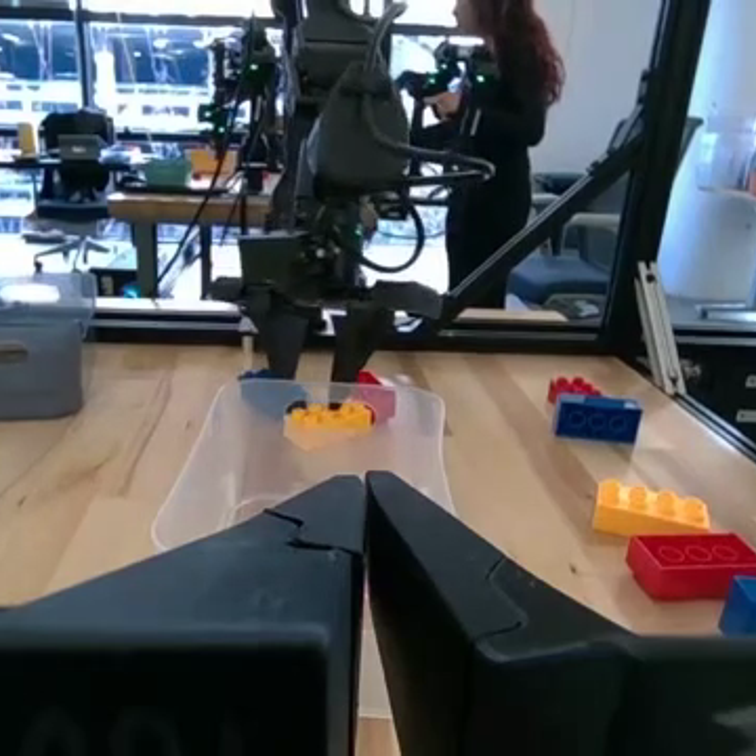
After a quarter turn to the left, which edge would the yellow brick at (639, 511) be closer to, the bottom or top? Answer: top
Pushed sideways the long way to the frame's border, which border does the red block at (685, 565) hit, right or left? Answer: left
